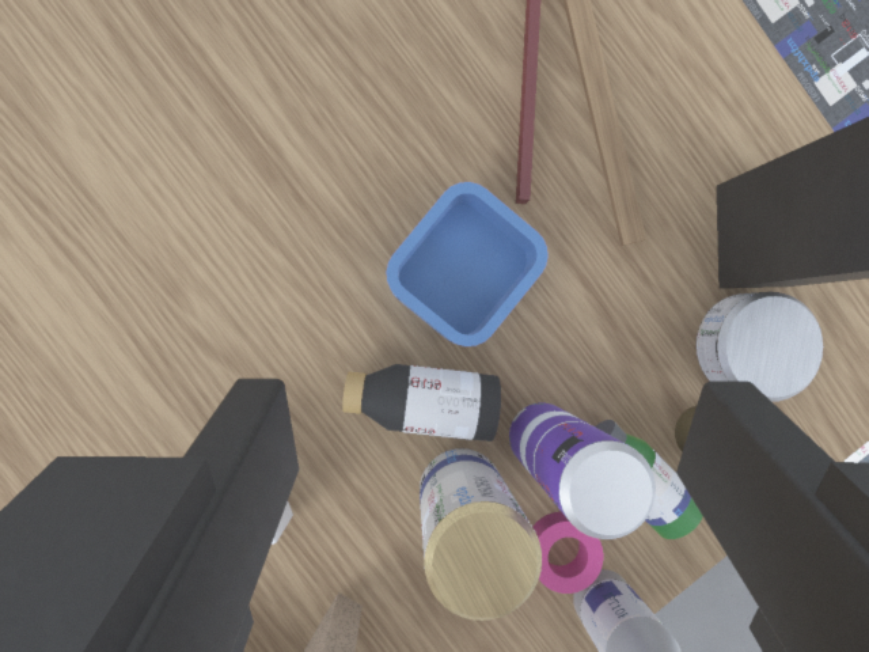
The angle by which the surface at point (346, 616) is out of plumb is 0°.
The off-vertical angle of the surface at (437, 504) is 0°.
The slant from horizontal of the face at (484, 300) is 0°.
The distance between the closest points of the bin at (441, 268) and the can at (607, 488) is 7 cm.
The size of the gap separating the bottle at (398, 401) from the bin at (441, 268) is 2 cm.
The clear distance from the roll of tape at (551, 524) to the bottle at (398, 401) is 8 cm.
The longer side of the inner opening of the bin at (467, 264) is 9 cm.
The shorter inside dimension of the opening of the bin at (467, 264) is 8 cm.
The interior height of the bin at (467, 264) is 3 cm.
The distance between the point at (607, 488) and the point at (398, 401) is 14 cm.
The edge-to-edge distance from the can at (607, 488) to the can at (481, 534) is 2 cm.
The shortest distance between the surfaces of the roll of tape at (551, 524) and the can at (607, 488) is 4 cm.
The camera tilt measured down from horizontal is 87°.
